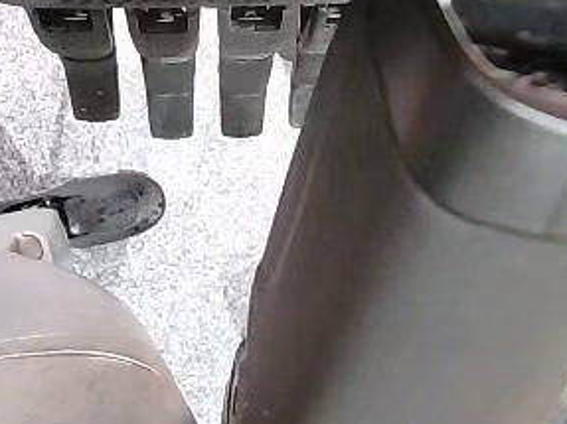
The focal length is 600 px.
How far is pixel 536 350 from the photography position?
0.215 ft

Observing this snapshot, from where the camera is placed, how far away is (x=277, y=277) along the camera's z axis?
0.242ft

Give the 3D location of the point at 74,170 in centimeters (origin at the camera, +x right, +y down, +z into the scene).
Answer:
(-20.5, -4.0, 56.3)

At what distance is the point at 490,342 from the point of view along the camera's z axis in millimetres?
65

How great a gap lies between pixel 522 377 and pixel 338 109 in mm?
35

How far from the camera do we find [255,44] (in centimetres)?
14.3

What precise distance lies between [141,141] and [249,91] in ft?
1.43

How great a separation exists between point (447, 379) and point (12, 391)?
0.10 metres

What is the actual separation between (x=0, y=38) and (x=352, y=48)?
1.879ft

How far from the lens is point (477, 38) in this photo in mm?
57

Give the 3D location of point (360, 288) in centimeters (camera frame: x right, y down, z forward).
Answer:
(0.8, 0.8, 6.3)

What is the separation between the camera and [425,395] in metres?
0.07

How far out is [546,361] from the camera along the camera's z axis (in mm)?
67

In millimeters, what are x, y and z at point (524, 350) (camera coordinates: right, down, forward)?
(24, 14, 66)

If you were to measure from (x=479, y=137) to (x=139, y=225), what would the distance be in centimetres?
54.7

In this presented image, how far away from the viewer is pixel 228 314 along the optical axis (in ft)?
2.02

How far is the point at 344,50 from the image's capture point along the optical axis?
0.203 feet

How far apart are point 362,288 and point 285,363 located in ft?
0.06
